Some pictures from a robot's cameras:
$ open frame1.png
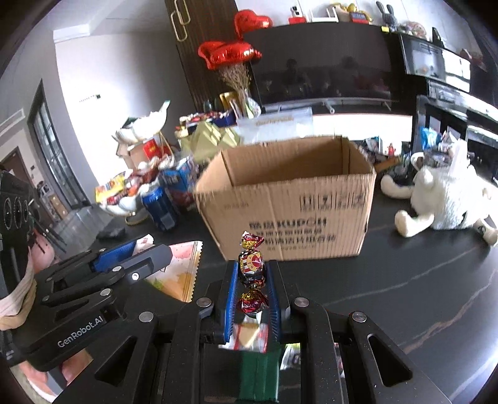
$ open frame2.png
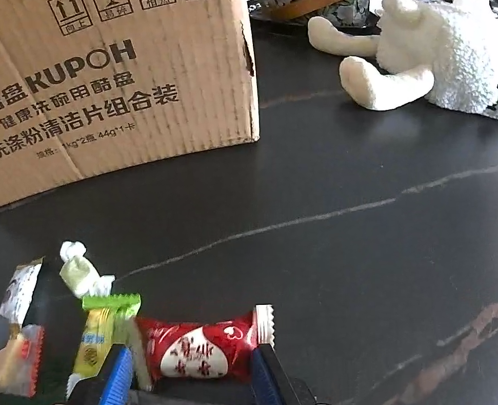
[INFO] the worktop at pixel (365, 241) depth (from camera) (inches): 6.6
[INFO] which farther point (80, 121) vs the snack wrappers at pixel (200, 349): point (80, 121)
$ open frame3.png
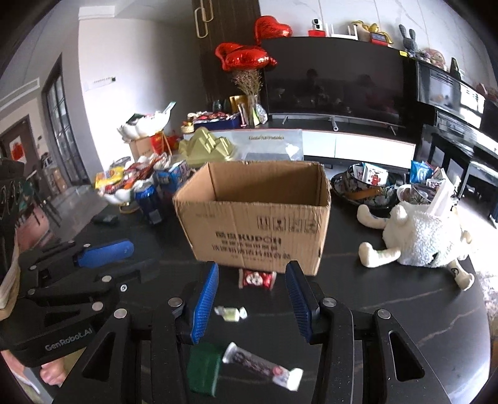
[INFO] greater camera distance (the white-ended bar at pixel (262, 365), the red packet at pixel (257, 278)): red packet
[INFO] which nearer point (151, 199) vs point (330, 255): point (330, 255)
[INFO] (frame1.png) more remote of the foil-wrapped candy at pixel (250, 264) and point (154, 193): point (154, 193)
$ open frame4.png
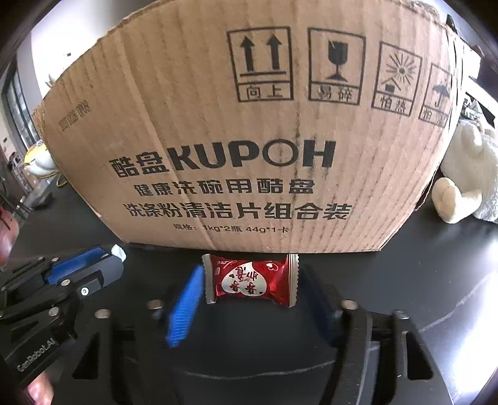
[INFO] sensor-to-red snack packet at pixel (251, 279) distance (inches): 4.3
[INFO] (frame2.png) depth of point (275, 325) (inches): 5.4
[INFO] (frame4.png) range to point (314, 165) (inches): 2.7
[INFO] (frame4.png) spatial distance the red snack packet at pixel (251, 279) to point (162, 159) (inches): 3.2
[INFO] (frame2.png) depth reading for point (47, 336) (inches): 5.3
